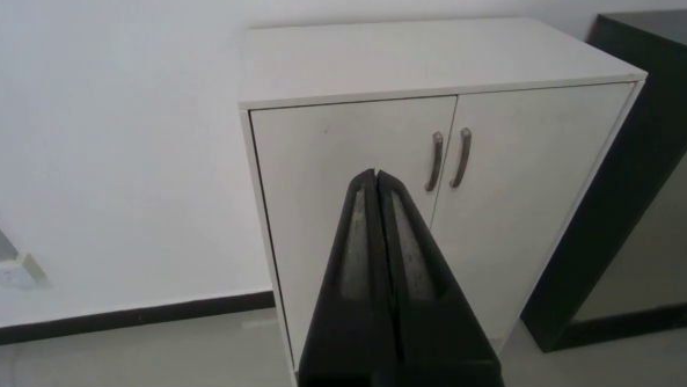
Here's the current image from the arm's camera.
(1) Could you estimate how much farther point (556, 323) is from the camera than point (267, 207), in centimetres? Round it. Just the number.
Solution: 47
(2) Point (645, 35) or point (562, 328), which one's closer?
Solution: point (645, 35)
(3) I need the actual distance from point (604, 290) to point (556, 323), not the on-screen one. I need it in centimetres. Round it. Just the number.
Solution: 17
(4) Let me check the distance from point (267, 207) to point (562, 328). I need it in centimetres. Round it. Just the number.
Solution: 91
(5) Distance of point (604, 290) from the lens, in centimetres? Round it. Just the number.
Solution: 92
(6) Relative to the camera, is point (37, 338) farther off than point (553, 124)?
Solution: yes
